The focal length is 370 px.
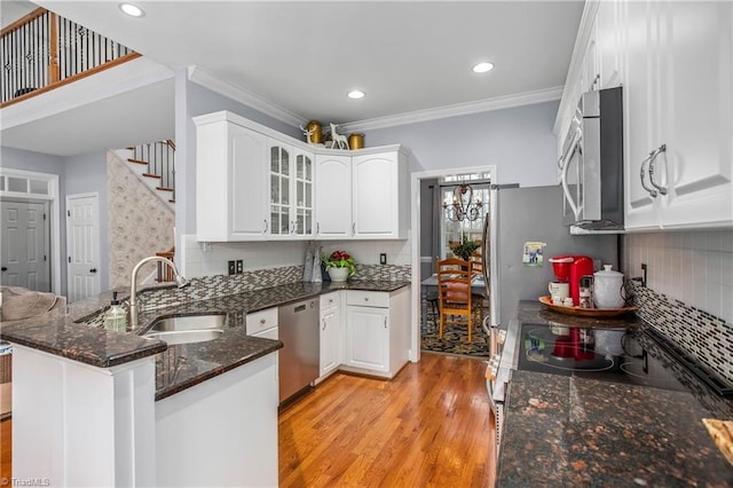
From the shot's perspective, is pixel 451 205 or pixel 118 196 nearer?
pixel 118 196

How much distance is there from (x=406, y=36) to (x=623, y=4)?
4.57 ft

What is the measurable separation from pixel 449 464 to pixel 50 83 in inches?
184

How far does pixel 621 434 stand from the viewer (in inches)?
32.1

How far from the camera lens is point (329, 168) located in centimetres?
369

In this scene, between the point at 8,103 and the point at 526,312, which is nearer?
the point at 526,312

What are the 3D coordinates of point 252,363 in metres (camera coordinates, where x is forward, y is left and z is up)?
(1.43, 0.44, -0.46)

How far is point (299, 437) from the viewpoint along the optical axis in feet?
7.97

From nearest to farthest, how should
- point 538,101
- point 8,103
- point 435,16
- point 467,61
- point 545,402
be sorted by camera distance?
1. point 545,402
2. point 435,16
3. point 467,61
4. point 538,101
5. point 8,103

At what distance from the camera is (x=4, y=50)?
4.41 meters

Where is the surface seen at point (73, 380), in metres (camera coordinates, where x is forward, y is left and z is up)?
(1.03, 0.82, -0.38)

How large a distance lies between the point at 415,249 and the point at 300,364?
5.35 ft

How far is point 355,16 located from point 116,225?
491 cm

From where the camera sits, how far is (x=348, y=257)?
13.2 ft

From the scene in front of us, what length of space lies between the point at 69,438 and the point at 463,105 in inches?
140

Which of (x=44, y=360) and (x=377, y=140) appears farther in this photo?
(x=377, y=140)

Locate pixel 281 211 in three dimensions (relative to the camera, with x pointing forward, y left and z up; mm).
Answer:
(3229, 750, 287)

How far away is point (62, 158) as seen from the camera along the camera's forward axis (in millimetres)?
5746

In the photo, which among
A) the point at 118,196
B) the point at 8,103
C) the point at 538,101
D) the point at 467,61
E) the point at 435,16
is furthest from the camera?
the point at 118,196

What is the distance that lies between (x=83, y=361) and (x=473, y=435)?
2.28 m

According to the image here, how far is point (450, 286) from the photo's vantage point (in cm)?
459

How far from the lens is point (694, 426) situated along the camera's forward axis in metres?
0.84

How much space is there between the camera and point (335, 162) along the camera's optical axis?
3.69 metres
